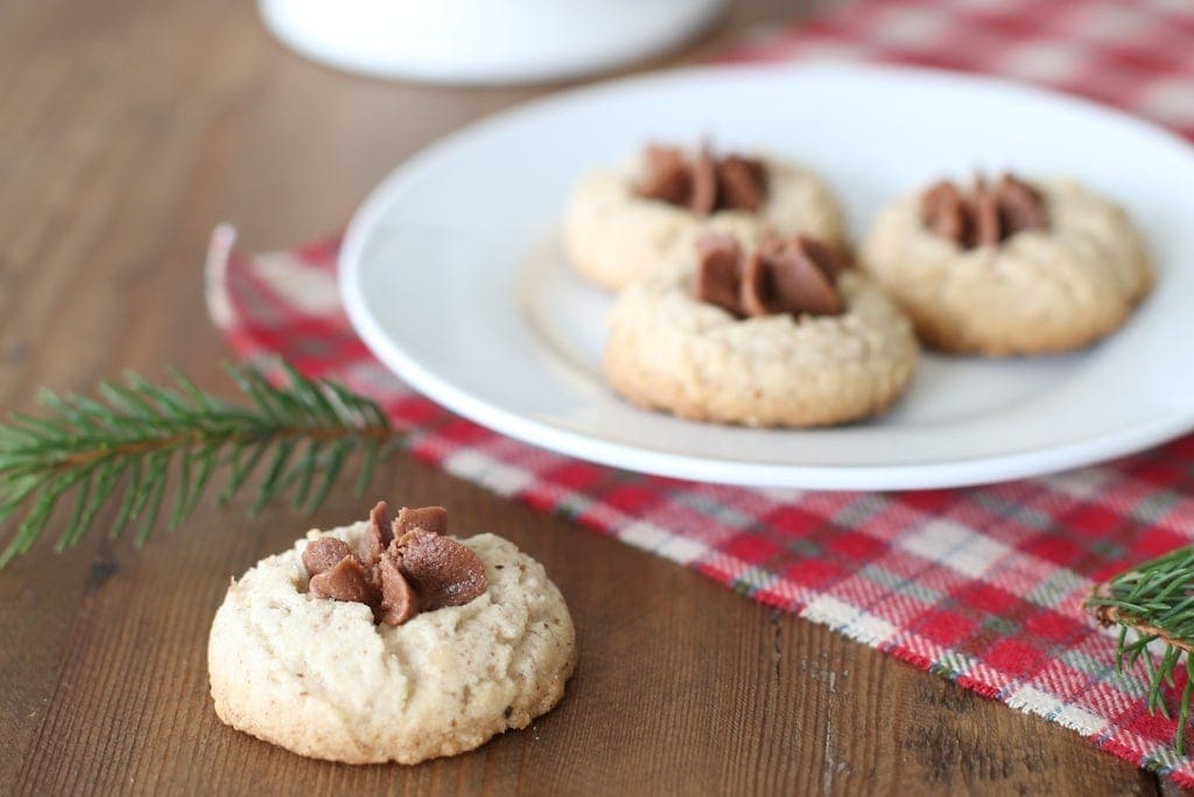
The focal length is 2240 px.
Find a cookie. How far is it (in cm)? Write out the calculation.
Position in the image: (387, 664)
Endpoints: (208, 661), (574, 643)
Span in pixels = √((574 - 208)² + (661 - 643)²) = 366 px
True span ≈ 4.9 cm
Distance = focal length · true span / span in pixels = 2240 · 4.9 / 366 = 30.0 cm
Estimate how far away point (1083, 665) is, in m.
0.318
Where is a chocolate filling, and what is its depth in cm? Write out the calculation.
Position in the image: (398, 565)
Endpoints: (304, 565), (484, 565)
Span in pixels = 484 - 304 = 180 px
True span ≈ 2.4 cm
Distance = focal length · true span / span in pixels = 2240 · 2.4 / 180 = 29.9 cm
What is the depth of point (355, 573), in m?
0.305
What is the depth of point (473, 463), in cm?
37.2
